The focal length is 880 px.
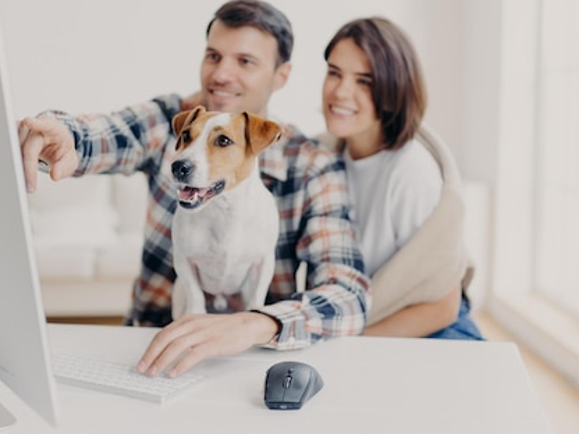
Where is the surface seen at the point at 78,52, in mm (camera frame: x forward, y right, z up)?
(4753, -1150, 901)

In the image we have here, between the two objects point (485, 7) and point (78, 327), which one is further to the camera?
point (485, 7)

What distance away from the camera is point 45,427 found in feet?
3.53

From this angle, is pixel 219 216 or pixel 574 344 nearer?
pixel 219 216

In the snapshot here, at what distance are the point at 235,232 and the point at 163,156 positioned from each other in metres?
0.39

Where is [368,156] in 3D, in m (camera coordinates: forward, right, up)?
(1.92, 0.17, 0.13)

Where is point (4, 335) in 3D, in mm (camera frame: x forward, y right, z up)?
(922, -303, -127)

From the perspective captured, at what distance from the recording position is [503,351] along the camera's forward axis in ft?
4.74

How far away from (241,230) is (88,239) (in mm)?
2600

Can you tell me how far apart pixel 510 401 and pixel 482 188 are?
3.18 meters

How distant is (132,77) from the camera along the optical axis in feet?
15.7

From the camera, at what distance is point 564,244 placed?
3.98 metres

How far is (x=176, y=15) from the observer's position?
15.6 feet

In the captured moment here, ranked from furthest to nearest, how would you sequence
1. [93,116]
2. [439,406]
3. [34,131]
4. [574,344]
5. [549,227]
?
[549,227] → [574,344] → [93,116] → [34,131] → [439,406]

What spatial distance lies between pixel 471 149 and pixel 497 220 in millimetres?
603

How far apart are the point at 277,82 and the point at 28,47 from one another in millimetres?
3385

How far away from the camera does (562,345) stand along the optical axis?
11.1 feet

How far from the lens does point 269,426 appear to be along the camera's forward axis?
3.61ft

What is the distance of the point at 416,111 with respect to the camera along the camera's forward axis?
189 centimetres

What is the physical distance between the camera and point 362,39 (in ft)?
5.96

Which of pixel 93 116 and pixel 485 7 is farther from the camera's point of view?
pixel 485 7

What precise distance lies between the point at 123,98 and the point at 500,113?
1993 millimetres

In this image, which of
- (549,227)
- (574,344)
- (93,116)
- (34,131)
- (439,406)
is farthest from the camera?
(549,227)
